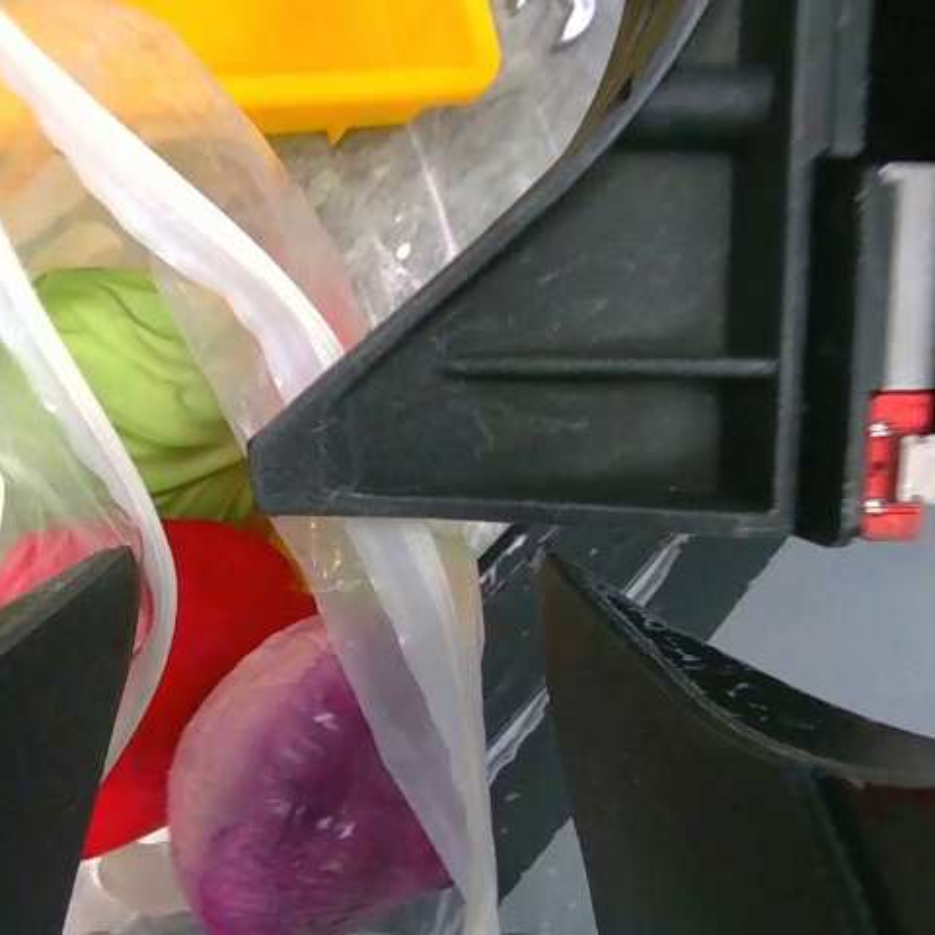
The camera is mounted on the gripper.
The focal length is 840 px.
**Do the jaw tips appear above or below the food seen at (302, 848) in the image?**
Above.

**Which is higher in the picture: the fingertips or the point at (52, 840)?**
The fingertips.

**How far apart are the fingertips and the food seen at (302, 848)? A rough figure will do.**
6 centimeters.

